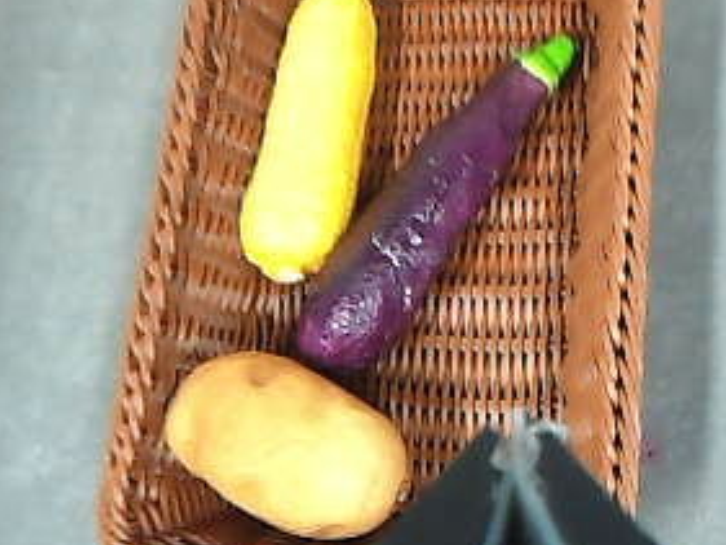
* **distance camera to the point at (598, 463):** 39.6 centimeters.
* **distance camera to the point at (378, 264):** 43.6 centimeters.
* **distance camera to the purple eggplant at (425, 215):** 44.0 centimeters.
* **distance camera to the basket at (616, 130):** 42.2 centimeters.
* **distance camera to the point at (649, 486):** 44.1 centimeters.
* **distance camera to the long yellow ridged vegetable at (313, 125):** 46.4 centimeters.
